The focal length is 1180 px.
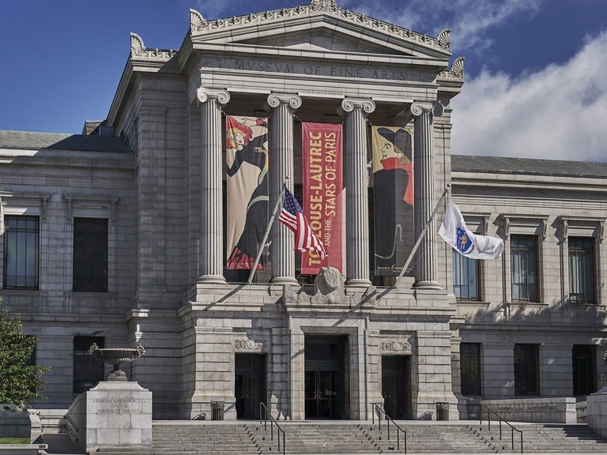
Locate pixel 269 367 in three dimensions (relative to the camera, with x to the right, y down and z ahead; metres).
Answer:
(-1.38, 5.62, 47.13)

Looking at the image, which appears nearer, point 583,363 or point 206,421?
point 206,421

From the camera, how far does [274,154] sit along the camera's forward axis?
1944 inches

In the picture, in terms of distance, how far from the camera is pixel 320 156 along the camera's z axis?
162 feet

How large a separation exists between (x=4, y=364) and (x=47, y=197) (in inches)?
524

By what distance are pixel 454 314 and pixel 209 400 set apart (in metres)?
12.6

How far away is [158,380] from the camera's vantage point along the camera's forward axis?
49.1m

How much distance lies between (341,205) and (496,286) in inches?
468

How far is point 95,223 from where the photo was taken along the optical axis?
53.0 metres

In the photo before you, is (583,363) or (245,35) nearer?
(245,35)

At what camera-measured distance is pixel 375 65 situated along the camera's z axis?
5055 cm

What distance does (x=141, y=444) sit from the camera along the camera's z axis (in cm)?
3807

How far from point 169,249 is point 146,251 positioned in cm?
99

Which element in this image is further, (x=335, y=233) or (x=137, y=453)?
(x=335, y=233)

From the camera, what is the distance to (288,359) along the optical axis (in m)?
47.0

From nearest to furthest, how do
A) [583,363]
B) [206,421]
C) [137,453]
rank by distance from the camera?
[137,453] → [206,421] → [583,363]

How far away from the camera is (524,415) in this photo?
158 ft

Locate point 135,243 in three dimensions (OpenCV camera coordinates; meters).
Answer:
(-7.48, 0.72, 52.48)

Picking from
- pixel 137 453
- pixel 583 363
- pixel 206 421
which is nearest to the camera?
pixel 137 453

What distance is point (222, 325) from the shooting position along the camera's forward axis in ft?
154

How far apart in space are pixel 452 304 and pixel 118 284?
14766 mm

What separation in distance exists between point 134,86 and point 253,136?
23.6 feet

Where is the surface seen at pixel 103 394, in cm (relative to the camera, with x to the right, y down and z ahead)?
(-642, 536, 3781)
